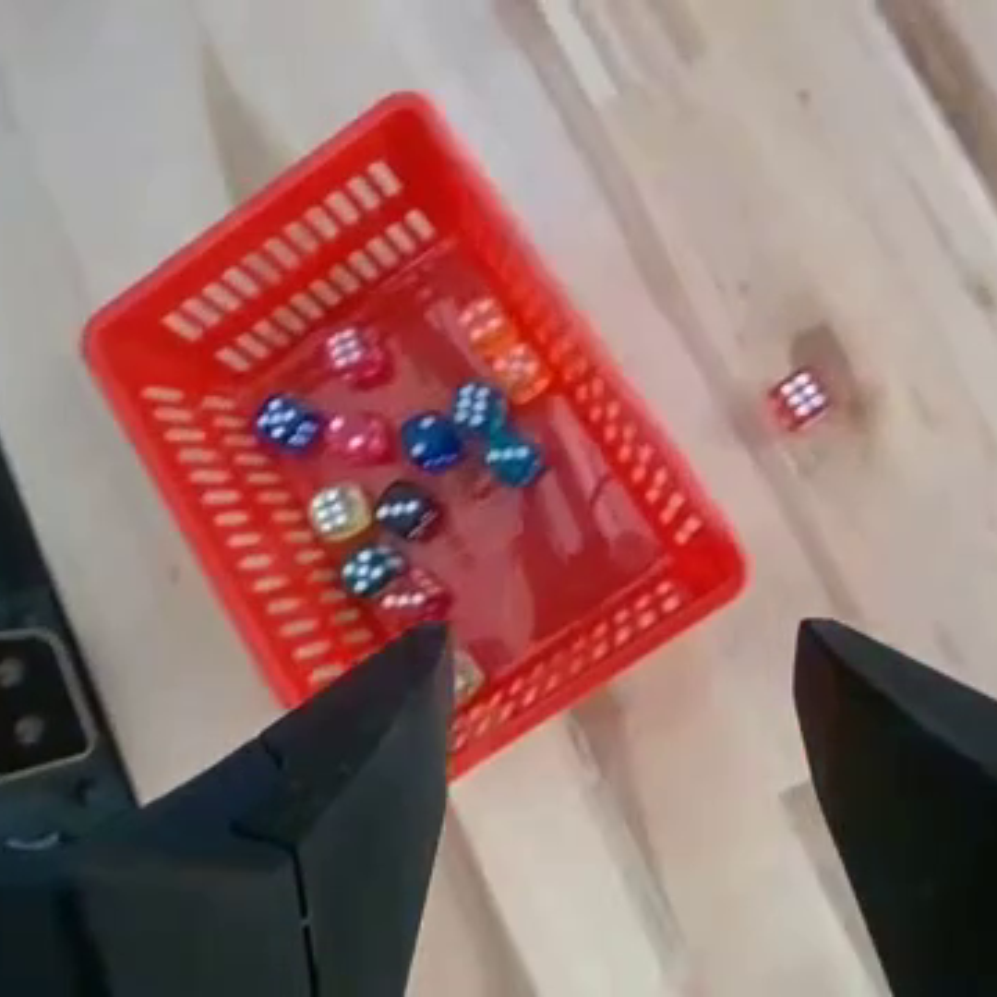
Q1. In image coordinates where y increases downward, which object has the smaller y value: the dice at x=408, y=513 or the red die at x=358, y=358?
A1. the red die

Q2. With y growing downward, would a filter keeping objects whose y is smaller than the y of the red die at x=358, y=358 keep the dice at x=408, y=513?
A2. no

